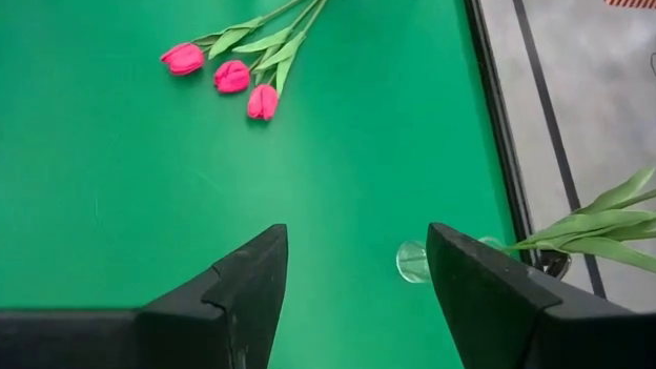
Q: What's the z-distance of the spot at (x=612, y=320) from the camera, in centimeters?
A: approx. 4.7 cm
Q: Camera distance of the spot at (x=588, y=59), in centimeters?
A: approx. 198.5 cm
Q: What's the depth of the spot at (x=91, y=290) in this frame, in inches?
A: approx. 13.9 in
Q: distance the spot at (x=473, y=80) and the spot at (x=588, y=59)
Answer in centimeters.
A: approx. 198.4 cm
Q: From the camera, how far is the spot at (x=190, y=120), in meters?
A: approx. 0.425 m
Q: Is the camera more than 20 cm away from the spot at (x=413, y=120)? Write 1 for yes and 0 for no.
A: 1
